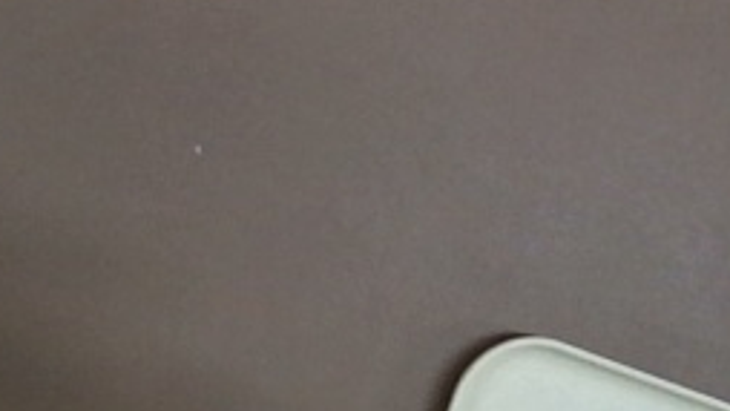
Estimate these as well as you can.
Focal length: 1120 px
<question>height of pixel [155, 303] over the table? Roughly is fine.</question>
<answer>0 inches</answer>
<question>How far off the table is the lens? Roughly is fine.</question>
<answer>17 inches</answer>
